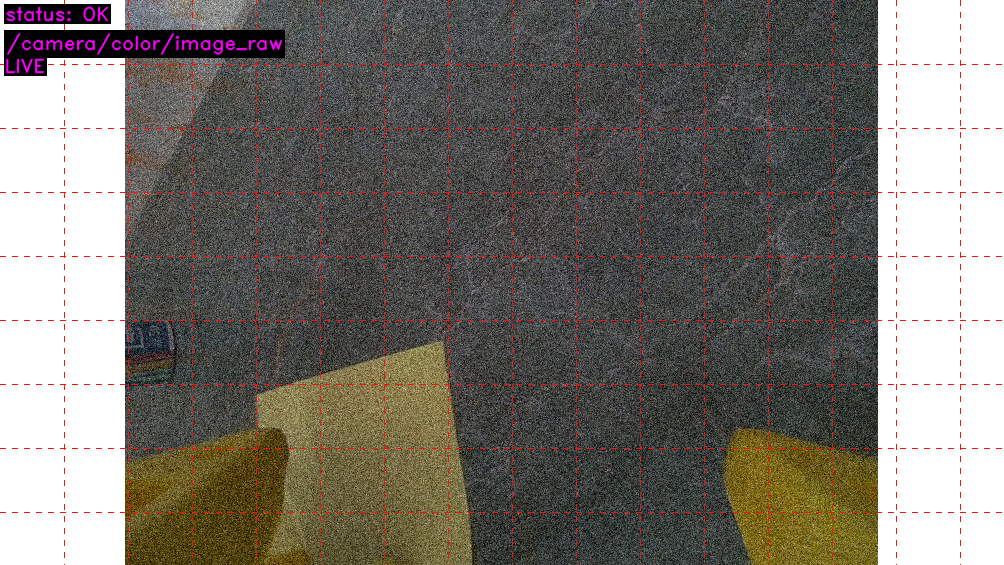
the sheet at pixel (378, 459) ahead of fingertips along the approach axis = 9.8 cm
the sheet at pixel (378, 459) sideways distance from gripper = left by 6.4 cm
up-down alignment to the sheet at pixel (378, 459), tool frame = down by 10.9 cm
